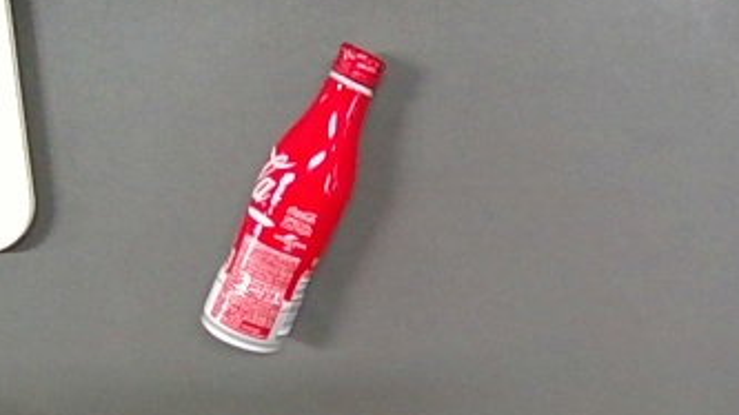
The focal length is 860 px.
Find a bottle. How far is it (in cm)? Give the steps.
Pixel: (309, 174)
Opposite edges: (233, 343), (365, 51)
Apparent size = sqrt((365 - 233)^2 + (343 - 51)^2) = 320 px
Physical size ≈ 18.7 cm
Depth = focal length * physical size / apparent size = 860 * 18.7 / 320 = 50.3 cm
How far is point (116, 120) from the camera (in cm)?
52.9
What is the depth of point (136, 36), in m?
0.52
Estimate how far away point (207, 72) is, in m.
0.52
